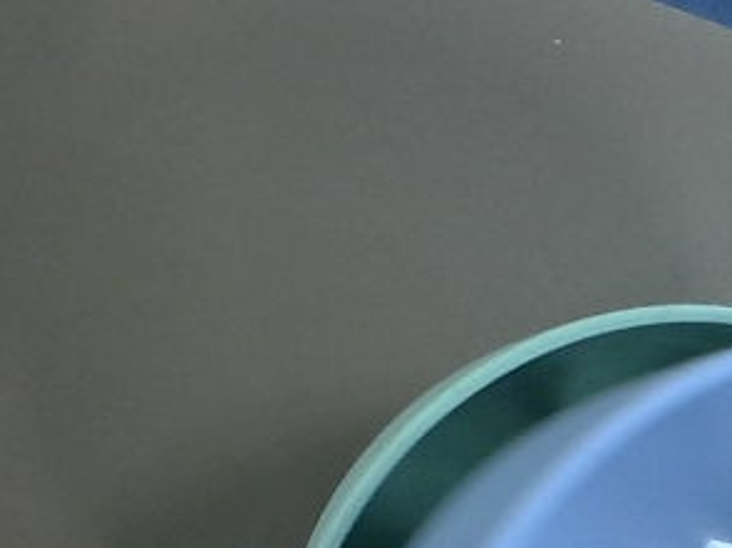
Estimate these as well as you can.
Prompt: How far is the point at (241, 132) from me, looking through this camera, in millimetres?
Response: 260 mm or so.

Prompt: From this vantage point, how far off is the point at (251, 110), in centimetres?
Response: Roughly 26.1 cm from the viewpoint.

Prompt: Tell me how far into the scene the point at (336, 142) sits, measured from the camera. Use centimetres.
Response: I'd estimate 26.5 cm.

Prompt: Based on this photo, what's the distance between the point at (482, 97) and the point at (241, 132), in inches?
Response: Roughly 2.3 in in a straight line.

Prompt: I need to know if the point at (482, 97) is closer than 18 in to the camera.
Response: Yes.

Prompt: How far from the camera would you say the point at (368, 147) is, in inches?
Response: 10.5 in.

